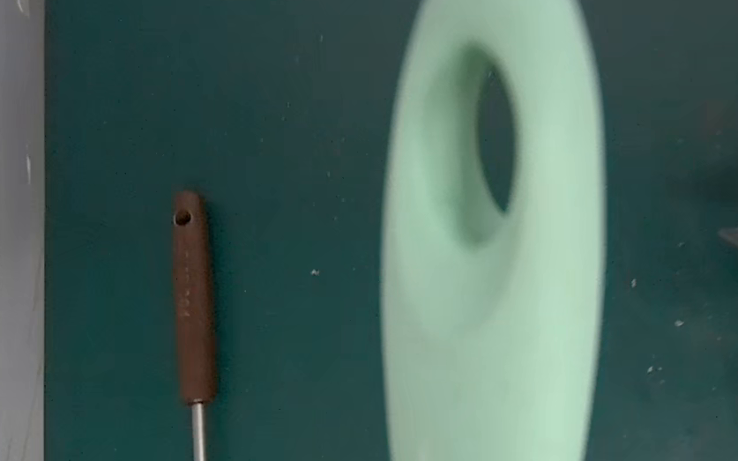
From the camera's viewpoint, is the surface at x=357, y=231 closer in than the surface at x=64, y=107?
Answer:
Yes.
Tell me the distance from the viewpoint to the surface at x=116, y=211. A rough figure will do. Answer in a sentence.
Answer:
It's roughly 0.40 m from the lens.
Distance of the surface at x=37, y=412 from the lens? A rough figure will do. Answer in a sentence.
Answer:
I'd say 0.39 m.
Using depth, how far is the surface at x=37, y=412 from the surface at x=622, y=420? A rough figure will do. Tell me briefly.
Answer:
0.35 m or so.
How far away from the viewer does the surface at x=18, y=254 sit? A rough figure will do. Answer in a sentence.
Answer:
The camera is 0.42 m from the surface at x=18, y=254.
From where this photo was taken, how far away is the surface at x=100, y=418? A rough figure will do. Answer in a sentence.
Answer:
It's 0.37 m away.
